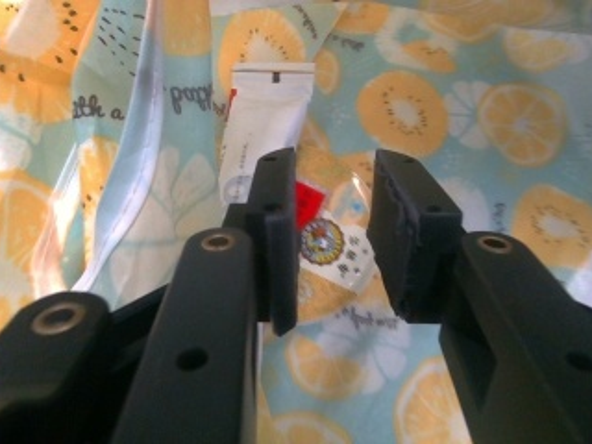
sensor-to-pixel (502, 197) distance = 8 inches
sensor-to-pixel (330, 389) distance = 6 inches
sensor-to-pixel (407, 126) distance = 8 inches
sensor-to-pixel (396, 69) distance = 8 inches
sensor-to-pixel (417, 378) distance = 7 inches
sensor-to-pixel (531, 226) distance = 8 inches
